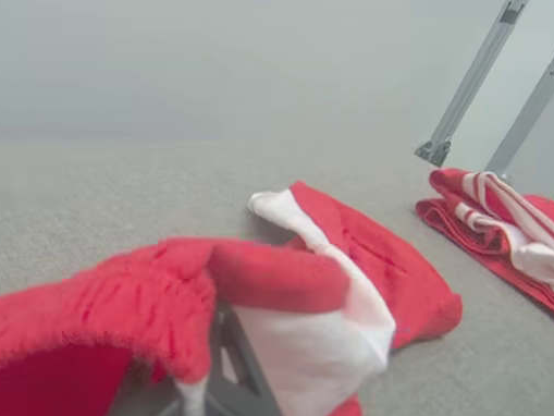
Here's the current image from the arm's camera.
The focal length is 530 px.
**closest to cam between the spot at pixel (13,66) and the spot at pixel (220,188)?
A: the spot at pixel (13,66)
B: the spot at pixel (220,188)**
B

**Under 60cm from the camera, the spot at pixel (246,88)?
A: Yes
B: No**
B

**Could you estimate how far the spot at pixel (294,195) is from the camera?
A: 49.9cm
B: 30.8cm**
B

